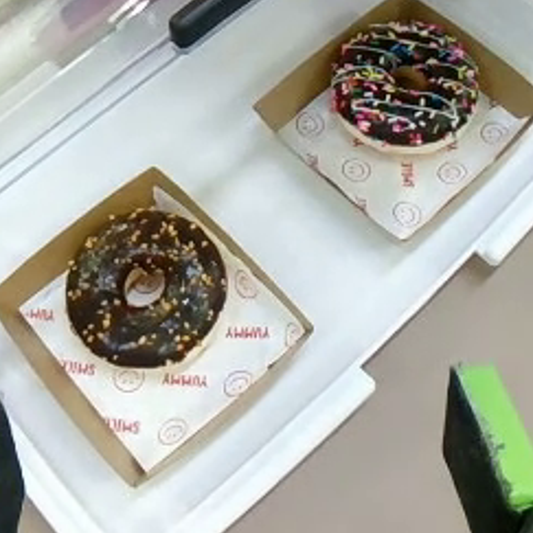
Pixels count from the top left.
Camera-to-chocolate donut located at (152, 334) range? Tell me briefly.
It's 16.8 inches away.
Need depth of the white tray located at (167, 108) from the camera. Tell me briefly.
Looks like 20.9 inches.
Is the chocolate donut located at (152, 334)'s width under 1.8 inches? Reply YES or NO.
NO.
